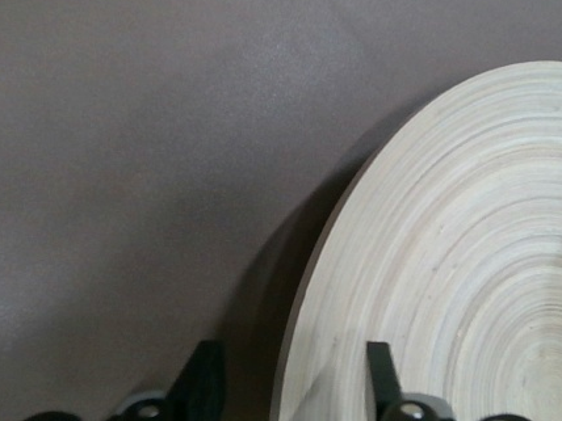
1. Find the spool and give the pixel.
I can't find the spool in this picture.
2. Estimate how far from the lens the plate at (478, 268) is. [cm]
21.2 centimeters.
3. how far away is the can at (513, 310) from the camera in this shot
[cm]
There isn't a can in this view.
